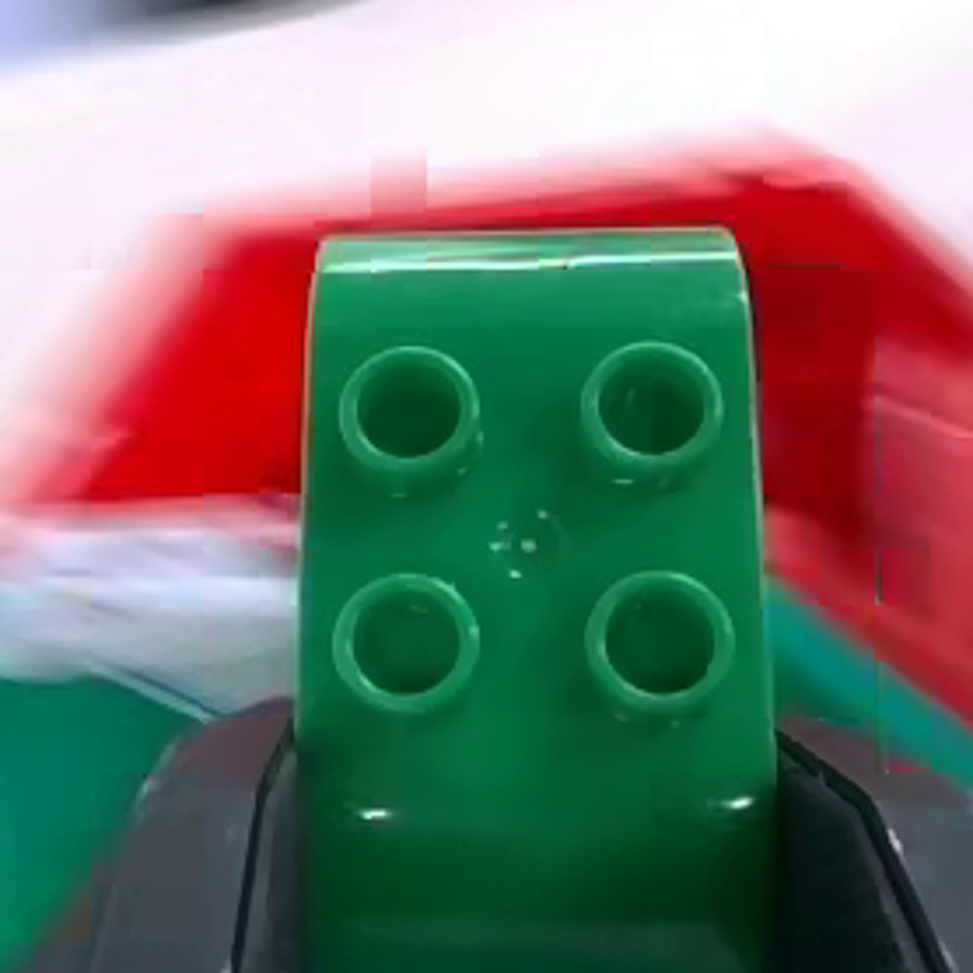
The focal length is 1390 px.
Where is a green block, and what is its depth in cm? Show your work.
Location: (533, 705)
Opposite edges: (513, 235), (544, 938)
Size in pixels = sqrt((544 - 513)^2 + (938 - 235)^2) = 704 px
True size: about 4.7 cm
Depth = focal length * true size / size in pixels = 1390 * 4.7 / 704 = 9.3 cm
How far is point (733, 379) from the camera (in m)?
0.090
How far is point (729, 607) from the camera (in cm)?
8.7
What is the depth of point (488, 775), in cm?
8.6
